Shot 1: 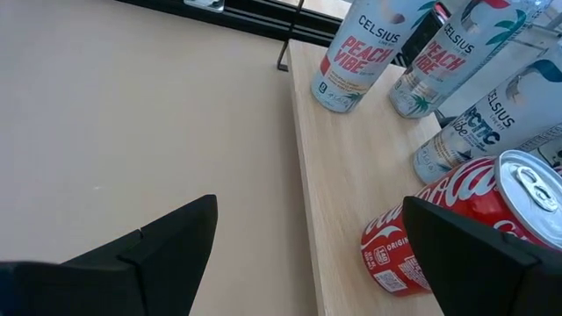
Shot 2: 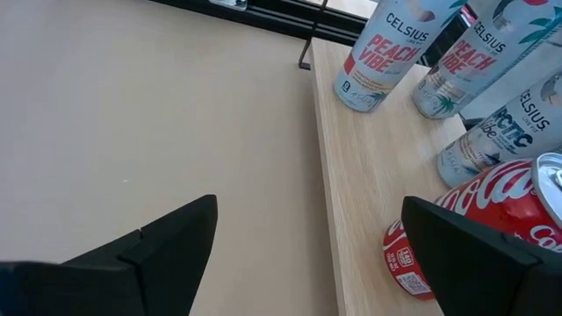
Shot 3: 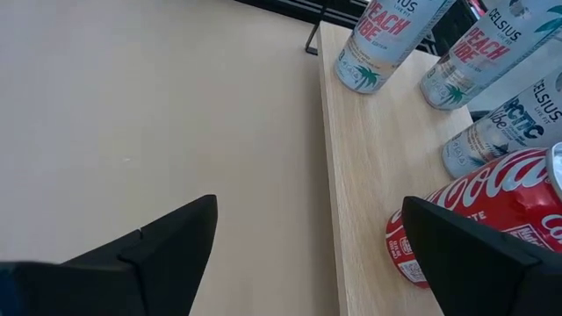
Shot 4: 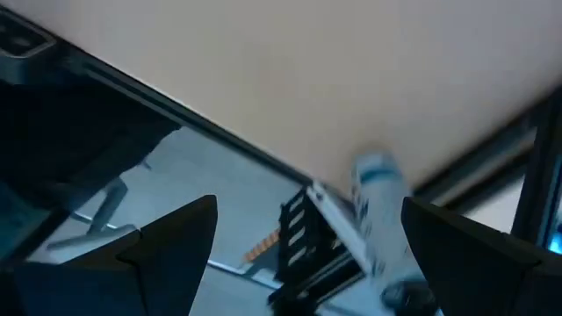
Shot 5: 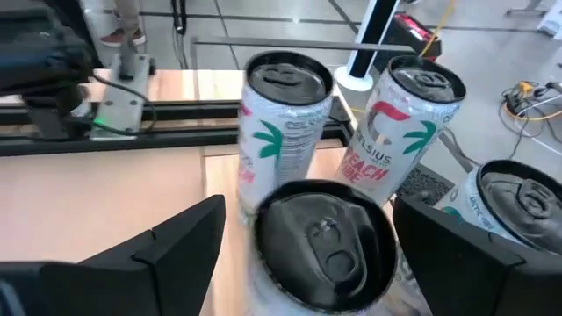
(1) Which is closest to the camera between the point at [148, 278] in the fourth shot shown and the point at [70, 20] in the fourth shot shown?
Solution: the point at [148, 278] in the fourth shot shown
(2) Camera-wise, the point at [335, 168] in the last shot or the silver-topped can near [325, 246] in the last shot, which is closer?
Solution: the silver-topped can near [325, 246] in the last shot
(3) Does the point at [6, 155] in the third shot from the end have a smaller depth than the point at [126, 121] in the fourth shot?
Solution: yes
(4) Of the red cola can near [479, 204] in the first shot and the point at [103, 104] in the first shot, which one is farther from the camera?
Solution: the point at [103, 104] in the first shot
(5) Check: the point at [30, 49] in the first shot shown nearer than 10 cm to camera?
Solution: no
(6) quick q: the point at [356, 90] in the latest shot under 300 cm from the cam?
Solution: yes
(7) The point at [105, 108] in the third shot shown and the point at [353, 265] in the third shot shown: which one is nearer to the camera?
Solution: the point at [353, 265] in the third shot shown
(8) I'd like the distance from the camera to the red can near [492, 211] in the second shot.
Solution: about 14.1 cm
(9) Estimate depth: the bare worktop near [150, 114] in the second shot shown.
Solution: about 28.3 cm
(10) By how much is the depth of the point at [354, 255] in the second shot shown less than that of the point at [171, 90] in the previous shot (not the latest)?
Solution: 4.7 cm
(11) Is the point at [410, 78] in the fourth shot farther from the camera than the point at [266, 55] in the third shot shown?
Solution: no
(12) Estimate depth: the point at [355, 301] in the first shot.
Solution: about 20.7 cm
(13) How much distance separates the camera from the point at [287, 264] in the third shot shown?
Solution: about 23.8 cm
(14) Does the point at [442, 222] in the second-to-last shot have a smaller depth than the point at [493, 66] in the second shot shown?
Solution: yes
